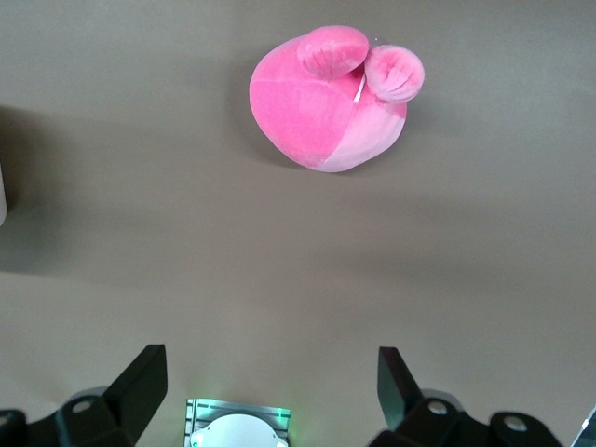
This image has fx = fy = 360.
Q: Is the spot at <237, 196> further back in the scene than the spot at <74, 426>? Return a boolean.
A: true
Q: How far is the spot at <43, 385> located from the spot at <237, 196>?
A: 20.6 inches
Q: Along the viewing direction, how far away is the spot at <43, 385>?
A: 25.9 inches
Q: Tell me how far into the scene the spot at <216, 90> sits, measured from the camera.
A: 19.2 inches
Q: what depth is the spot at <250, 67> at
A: 18.8 inches
